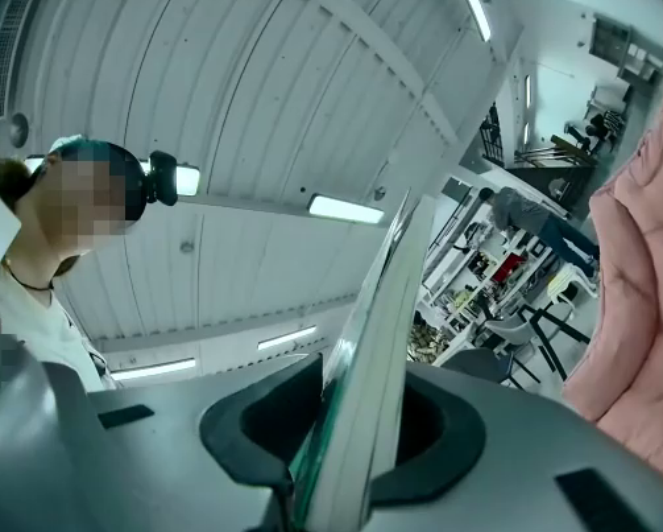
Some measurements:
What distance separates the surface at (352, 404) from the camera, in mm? 61 millimeters
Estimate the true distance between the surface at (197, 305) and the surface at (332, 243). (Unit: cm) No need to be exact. 197 centimeters
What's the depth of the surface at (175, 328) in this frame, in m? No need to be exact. 2.24 meters
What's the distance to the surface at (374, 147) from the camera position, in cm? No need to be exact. 215 centimeters
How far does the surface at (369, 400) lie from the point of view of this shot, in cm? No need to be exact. 6 centimeters
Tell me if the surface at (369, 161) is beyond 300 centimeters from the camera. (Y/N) N
